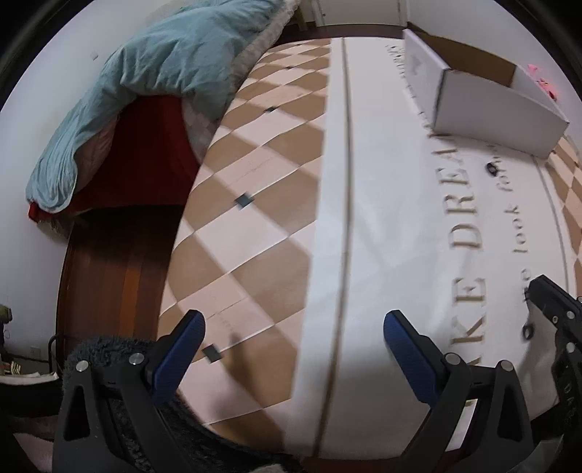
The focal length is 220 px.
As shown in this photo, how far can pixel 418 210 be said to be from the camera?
138 mm

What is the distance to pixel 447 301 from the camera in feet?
0.370

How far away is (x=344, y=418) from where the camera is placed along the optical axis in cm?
10.3

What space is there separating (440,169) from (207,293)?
0.677 feet

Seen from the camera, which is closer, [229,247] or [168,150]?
[229,247]

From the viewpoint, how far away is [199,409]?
0.123 meters

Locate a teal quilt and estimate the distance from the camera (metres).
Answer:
[145, 91], 0.240 metres

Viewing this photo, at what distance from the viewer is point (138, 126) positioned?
1.039ft

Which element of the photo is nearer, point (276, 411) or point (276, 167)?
point (276, 411)

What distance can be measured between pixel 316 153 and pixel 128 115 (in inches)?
15.78

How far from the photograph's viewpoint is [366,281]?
0.131 m

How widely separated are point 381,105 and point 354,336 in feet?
0.702

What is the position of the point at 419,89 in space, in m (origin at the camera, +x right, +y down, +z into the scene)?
(0.130, -0.163, 0.159)

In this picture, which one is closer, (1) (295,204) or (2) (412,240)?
(2) (412,240)

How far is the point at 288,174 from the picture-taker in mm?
174

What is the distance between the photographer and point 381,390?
10.5 centimetres

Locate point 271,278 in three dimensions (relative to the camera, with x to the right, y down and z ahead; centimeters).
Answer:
(-1.4, 2.1, 14.7)

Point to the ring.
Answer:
[492,168]

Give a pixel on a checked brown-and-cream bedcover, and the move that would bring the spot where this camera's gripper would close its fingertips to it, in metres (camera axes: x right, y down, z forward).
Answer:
(255,181), offset (-0.031, -0.089, 0.049)

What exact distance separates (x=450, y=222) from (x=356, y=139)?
10.3 centimetres
